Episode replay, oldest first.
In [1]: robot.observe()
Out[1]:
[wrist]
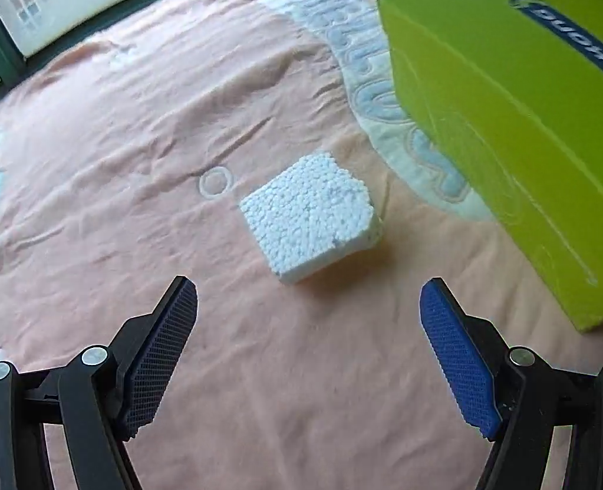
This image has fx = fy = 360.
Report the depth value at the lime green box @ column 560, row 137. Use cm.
10.7 cm.
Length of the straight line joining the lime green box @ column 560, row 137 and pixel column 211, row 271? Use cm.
18.9 cm.
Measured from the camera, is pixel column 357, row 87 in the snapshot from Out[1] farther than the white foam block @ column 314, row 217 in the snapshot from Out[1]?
Yes.
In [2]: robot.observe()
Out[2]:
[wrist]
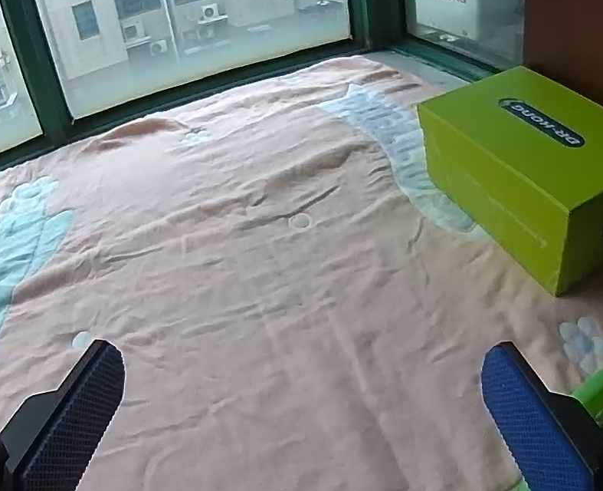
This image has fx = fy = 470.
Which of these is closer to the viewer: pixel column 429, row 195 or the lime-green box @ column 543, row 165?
The lime-green box @ column 543, row 165.
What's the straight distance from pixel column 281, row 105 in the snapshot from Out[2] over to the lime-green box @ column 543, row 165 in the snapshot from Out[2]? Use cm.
45.2 cm.
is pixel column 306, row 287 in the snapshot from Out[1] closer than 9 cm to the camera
No.
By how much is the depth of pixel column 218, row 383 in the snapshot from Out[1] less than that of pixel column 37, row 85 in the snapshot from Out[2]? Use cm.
47.2 cm.
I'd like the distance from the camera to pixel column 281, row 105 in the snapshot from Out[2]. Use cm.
68.6 cm.
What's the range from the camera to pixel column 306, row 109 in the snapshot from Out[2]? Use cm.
66.4 cm.
